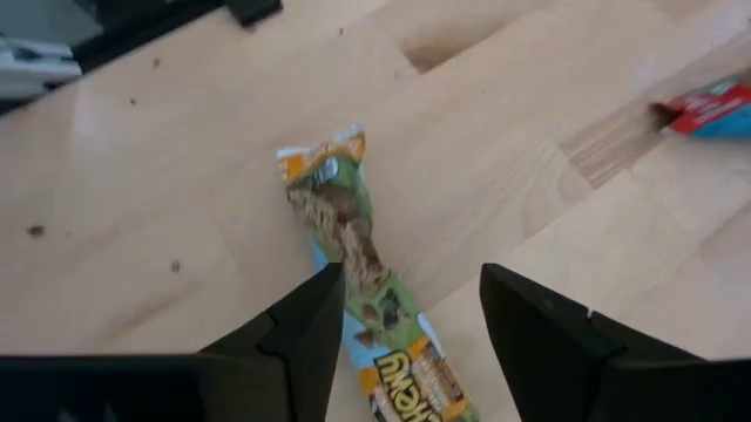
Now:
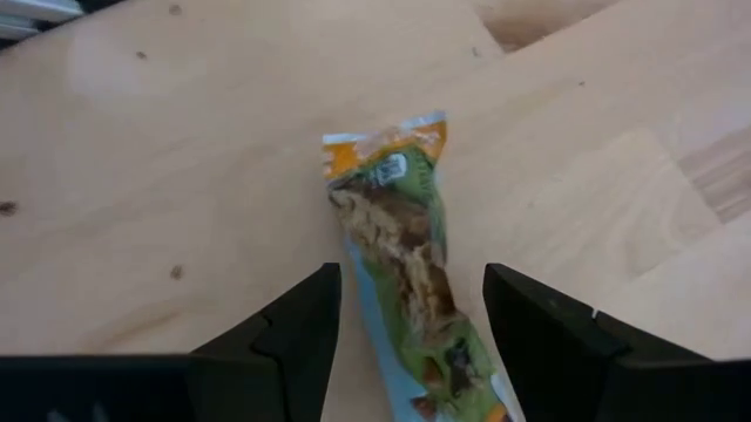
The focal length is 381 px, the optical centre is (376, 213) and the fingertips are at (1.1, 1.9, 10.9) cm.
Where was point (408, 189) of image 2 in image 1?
[340, 183]
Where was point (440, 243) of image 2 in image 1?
[366, 218]
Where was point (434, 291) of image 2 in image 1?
[363, 253]
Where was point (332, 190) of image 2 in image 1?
[289, 190]
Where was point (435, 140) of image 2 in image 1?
[358, 146]
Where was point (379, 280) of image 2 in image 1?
[326, 252]
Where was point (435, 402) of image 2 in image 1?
[372, 334]
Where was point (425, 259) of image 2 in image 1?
[354, 231]
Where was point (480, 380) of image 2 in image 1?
[408, 317]
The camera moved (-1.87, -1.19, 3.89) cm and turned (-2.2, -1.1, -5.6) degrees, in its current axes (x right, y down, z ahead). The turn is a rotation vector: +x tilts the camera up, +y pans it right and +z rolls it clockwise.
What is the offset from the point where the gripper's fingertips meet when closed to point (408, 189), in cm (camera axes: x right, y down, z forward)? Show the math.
Match in image 1: (340, 183)
Lens distortion: small
Corrected for the turn = (340, 183) rotated by (2.2, 1.1, 5.6) degrees = (351, 165)
Shift in x = 351 - 408 = -57 px
Pixels from centre = 351 - 376 = -25 px
Depth = (focal length * move right - pixels from centre * move ahead) / shift = (381 * (-1.87) - (-25) * 3.89) / (-57) = (-712.47 - (-97.25)) / (-57) = -615.22 / (-57) = 10.8 cm
Right of the camera = (x - centre x) * depth / focal length = (408 - 376) * 10.8 / 381 = 0.9 cm
Down from the camera = (y - centre y) * depth / focal length = (189 - 213) * 10.8 / 381 = -0.7 cm
From the fingertips = (right, down, depth) - fingertips = (0.9, -0.7, 10.8) - (1.1, 1.9, 10.9) = (-0.2, -2.6, -0.1) cm
Is that point where the fingertips would close? no
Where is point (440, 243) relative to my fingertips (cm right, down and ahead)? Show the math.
Match in image 1: (366, 218)
Lens distortion: small
Corrected for the turn = (366, 218) rotated by (2.2, 1.1, 5.6) degrees = (374, 203)
Shift in x = 374 - 440 = -66 px
Pixels from centre = 374 - 376 = -2 px
Depth = (focal length * move right - pixels from centre * move ahead) / shift = (381 * (-1.87) - (-2) * 3.89) / (-66) = (-712.47 - (-7.78)) / (-66) = -704.69 / (-66) = 10.7 cm
Right of the camera = (x - centre x) * depth / focal length = (440 - 376) * 10.7 / 381 = 1.8 cm
Down from the camera = (y - centre y) * depth / focal length = (243 - 213) * 10.7 / 381 = 0.8 cm
From the fingertips = (right, down, depth) - fingertips = (1.8, 0.8, 10.7) - (1.1, 1.9, 10.9) = (0.7, -1.1, -0.2) cm
Is that point where the fingertips would close? maybe
